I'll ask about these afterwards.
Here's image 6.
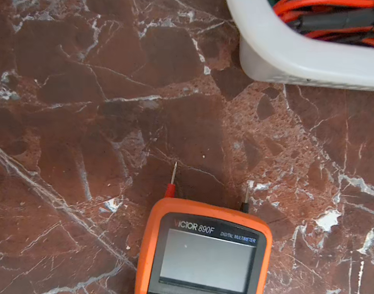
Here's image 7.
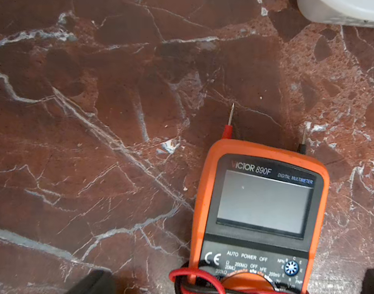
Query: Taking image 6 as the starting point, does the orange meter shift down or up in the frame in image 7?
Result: Up.
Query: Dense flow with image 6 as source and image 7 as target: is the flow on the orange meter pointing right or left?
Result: Right.
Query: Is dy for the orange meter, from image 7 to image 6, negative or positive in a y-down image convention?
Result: Positive.
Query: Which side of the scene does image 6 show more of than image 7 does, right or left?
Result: Right.
